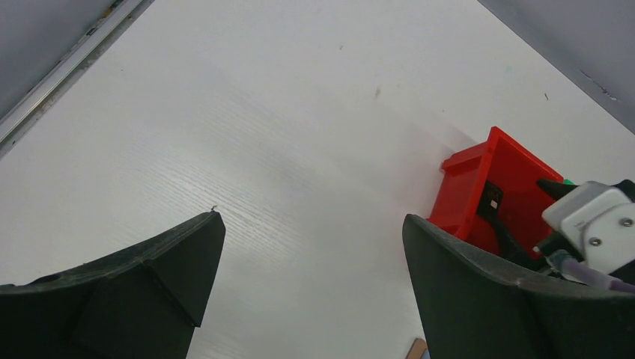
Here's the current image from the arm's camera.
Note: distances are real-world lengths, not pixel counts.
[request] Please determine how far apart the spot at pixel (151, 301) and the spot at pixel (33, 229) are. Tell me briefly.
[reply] Roughly 0.260 m in a straight line.
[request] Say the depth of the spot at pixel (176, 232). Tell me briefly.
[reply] I'd say 0.113 m.
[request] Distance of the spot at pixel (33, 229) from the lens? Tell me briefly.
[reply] I'd say 0.265 m.
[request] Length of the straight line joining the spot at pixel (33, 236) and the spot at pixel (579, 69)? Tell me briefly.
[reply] About 0.805 m, straight-line.
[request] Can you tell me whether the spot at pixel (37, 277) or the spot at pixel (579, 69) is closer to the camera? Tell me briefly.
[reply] The spot at pixel (37, 277) is closest.
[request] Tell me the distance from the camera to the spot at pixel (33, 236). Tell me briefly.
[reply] I'd estimate 0.265 m.
